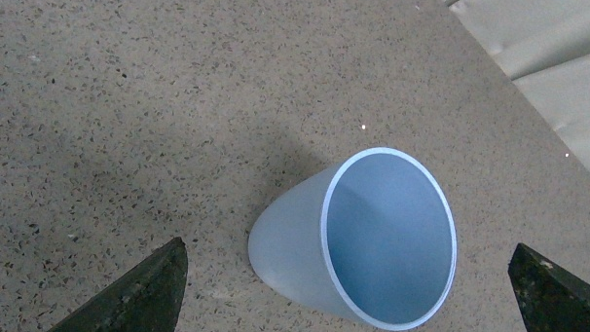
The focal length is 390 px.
Input: Are my fingertips within 20 cm of the cup seen at (375, 238)?
Output: Yes
